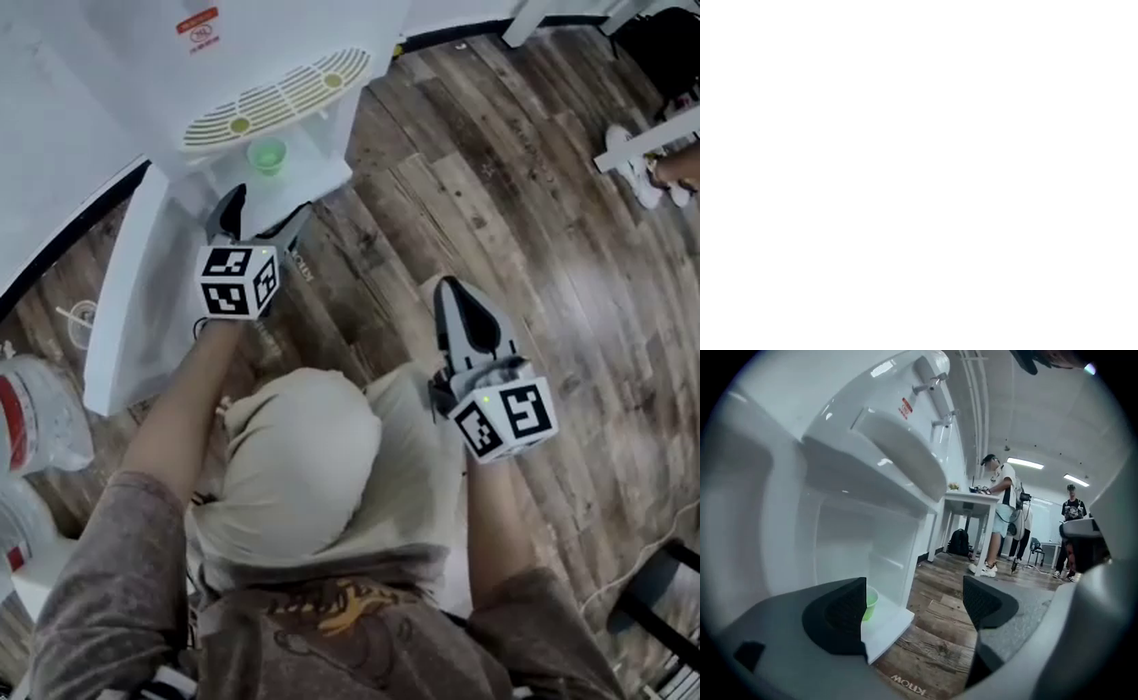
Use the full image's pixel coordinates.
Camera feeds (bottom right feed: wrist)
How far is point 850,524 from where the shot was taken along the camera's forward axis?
0.258 m

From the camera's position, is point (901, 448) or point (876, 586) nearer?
point (901, 448)

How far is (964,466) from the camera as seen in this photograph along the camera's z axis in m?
2.524

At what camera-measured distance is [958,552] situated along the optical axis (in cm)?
178.0

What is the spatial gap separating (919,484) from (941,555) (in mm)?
1412

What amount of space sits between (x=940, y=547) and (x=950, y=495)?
881mm

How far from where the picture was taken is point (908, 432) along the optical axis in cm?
8.4

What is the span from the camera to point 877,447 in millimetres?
79

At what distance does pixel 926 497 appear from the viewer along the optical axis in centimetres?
18.6

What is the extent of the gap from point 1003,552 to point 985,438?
3.447 metres

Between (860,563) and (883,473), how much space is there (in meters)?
0.317

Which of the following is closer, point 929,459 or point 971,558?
point 929,459

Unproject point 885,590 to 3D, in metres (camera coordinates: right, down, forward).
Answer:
(-0.109, 0.217, 0.308)

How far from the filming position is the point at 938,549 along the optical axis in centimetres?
152.6

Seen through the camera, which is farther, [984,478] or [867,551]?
[984,478]

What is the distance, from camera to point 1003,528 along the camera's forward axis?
37.79 inches

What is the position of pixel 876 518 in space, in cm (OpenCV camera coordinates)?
(-13.6, -2.5, 32.6)
